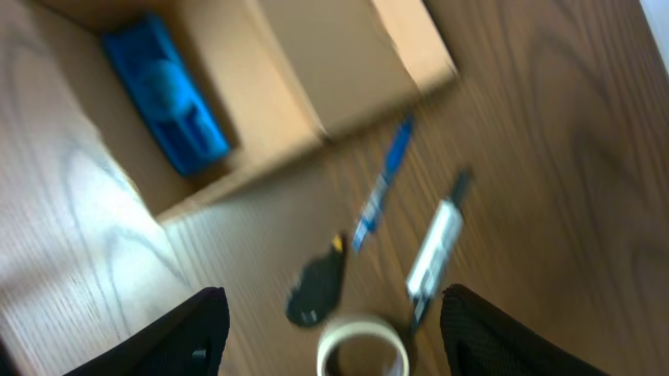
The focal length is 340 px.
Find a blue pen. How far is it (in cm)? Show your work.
Position in the image: (372, 210)
Edge pixels: (356, 253), (409, 115)
Span in pixels = √((409 - 356)² + (253 - 115)²) = 148 px
Actual span ≈ 14.8 cm
Distance = focal length · actual span / span in pixels = 340 · 14.8 / 148 = 34.0 cm
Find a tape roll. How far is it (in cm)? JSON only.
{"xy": [347, 328], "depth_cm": 33.0}
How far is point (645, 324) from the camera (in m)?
0.360
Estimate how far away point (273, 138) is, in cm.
33.6
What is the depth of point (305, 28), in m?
0.256
